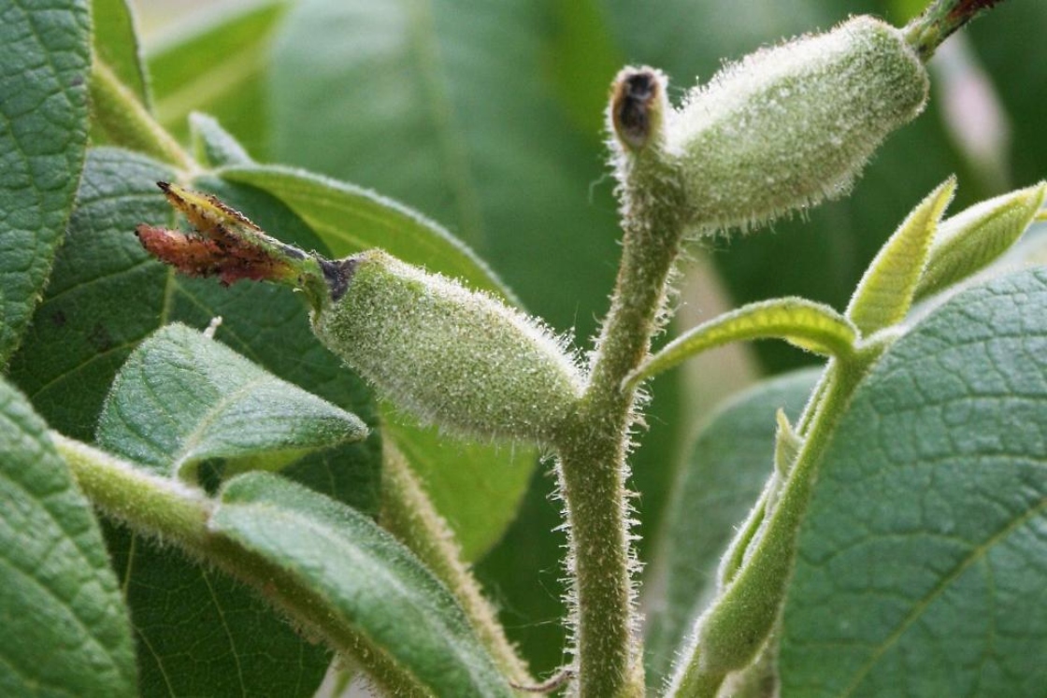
> How far is the hairy green stem seen at [441, 556] from me, looking through this camera? A rough figure will do. Reply in plain English.
19 cm, roughly.
> Give the depth of the green fuzzy pod seen at [450, 350] relative to the camera. A rough figure will do. Reply in plain English.
16 cm, roughly.
> Is the point at [1011, 349] less than 6 cm from the camera? Return a boolean.
False
> Is the brown withered tip seen at [209, 256] at less than 30 cm from the camera? Return a boolean.
True
> What's the depth to the point at [952, 463]? A rough figure will do. Reply in plain English.
About 14 cm from the camera.
> From this vantage point, how far off is the point at [611, 520]? A rough figure will do. Reply in plain English.
It's 16 cm away.
